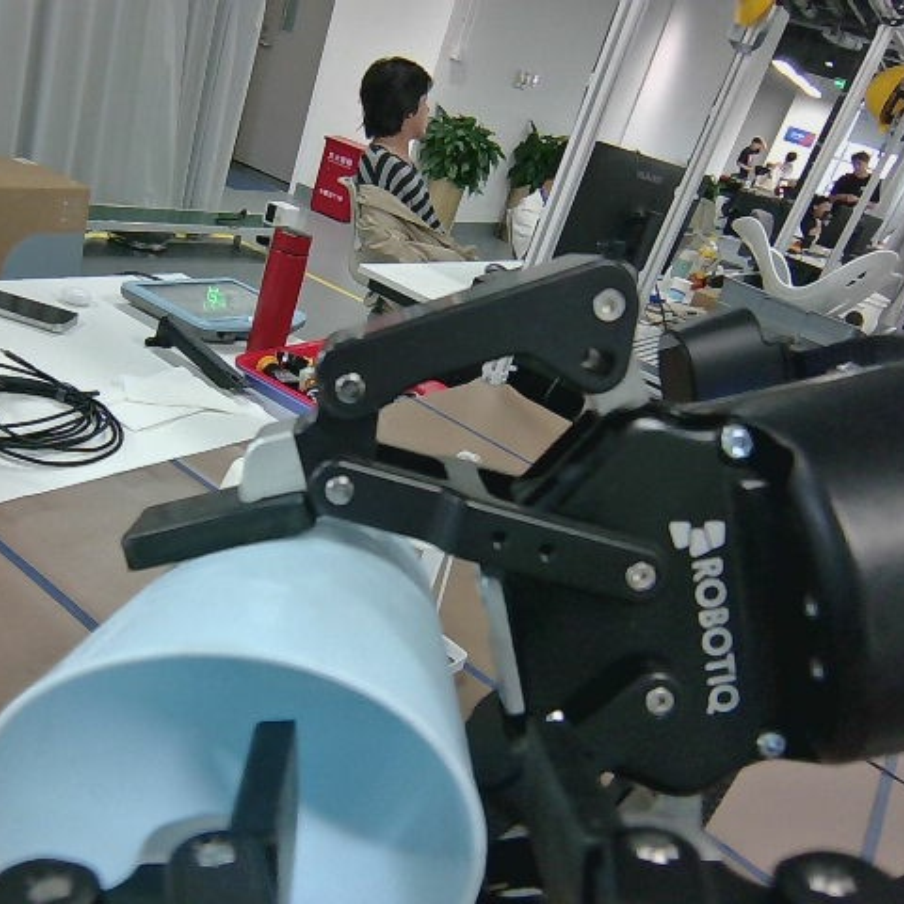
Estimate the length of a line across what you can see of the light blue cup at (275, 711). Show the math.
True size ≈ 7.7 cm
Opposite edges: (4, 711), (456, 711)
Apparent size = 456 - 4 = 452 px
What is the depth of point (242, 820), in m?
0.121
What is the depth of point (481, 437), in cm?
124.2
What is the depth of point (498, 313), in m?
0.155
